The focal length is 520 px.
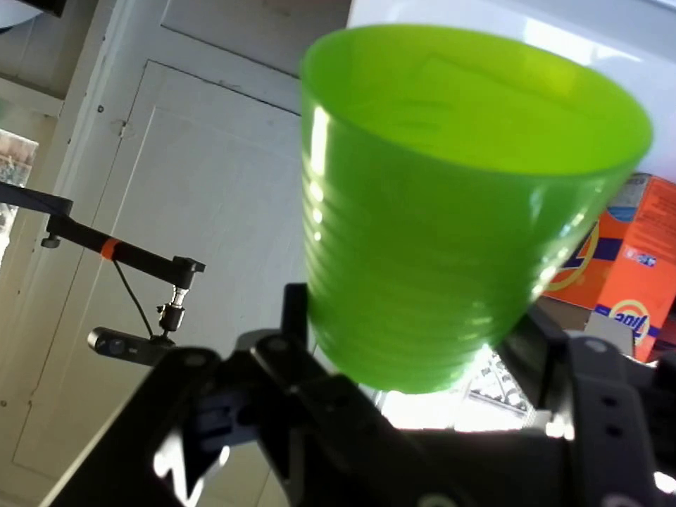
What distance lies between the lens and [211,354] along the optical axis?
11.4 centimetres

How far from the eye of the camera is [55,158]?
4.118 feet

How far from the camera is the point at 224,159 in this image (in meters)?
1.32

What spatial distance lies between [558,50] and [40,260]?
1.32 m

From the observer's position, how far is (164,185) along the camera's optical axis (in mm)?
1321

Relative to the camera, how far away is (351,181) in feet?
0.33

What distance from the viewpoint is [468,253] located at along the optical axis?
4.03 inches

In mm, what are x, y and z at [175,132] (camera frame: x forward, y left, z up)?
(1310, 419, 311)

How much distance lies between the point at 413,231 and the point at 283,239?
124.7cm

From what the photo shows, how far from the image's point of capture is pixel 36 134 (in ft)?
4.21

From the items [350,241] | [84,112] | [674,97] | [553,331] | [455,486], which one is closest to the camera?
[455,486]

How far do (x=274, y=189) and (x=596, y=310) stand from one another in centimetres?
85.4

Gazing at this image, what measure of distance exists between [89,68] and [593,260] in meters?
1.17

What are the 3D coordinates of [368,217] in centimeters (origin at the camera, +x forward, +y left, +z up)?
(10.3, -0.6, 0.7)

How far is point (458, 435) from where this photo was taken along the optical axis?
9.7cm

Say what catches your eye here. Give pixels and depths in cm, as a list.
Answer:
- cup (451,232): 9.9 cm

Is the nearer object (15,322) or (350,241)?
(350,241)

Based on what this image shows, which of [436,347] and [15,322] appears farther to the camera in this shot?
[15,322]
